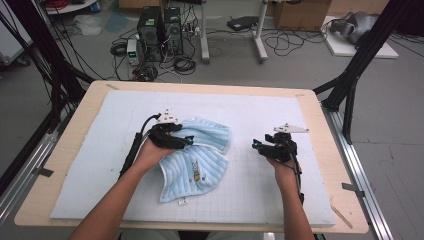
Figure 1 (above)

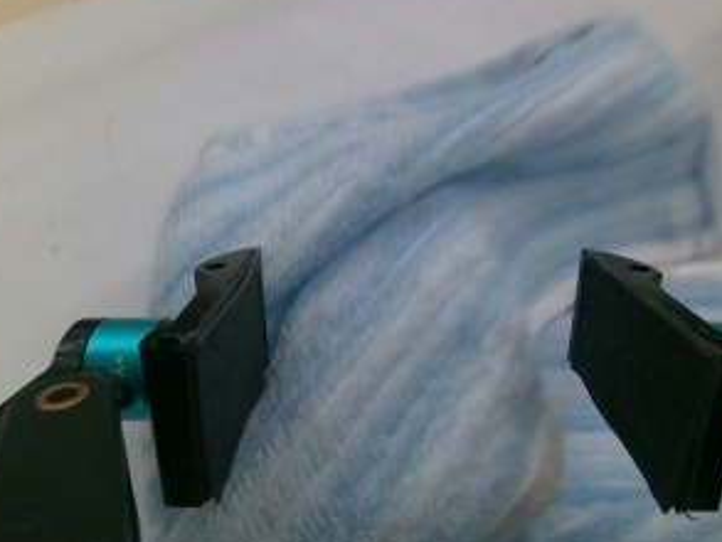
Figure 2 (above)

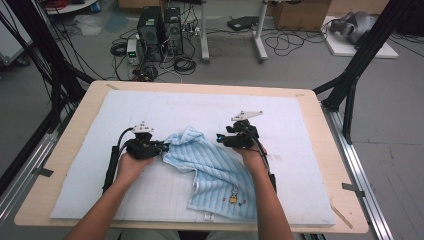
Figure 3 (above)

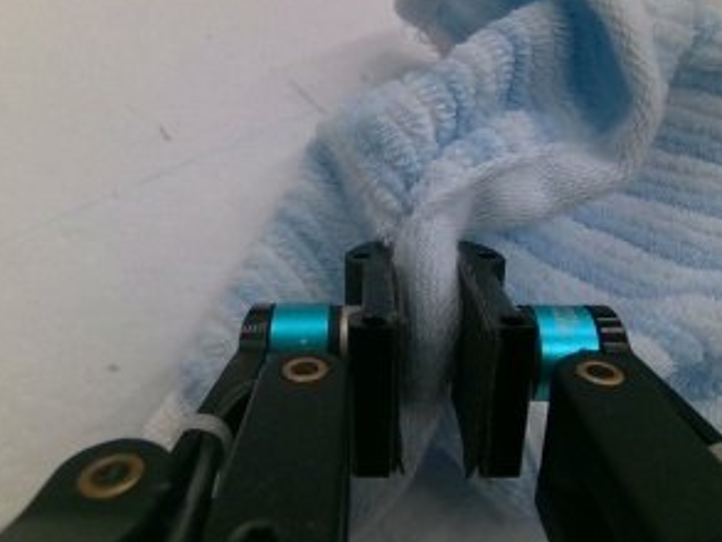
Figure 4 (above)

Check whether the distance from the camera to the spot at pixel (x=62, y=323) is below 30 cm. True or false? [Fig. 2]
true
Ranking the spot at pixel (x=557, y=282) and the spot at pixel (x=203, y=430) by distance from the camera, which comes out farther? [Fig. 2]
spot at pixel (x=557, y=282)
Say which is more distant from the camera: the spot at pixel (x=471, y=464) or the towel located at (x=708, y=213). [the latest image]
towel located at (x=708, y=213)
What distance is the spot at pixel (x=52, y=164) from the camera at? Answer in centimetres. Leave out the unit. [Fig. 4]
13.5
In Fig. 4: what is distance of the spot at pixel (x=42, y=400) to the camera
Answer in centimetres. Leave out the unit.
10.7
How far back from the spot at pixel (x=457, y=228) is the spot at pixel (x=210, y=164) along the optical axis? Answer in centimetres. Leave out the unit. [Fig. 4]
3.5
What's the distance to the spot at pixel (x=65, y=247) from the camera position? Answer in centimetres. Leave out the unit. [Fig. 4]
12.4
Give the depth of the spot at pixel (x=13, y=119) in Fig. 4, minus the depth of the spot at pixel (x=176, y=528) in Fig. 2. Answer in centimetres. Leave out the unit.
3.3
